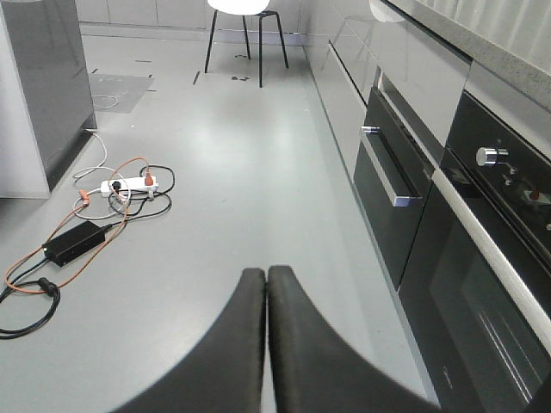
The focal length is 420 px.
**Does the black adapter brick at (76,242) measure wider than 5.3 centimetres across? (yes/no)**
yes

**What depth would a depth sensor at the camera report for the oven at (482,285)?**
78 centimetres

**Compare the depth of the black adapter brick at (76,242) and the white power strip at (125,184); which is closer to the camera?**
the black adapter brick

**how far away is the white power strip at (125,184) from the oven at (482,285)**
136 centimetres

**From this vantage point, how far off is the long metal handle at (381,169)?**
124 centimetres

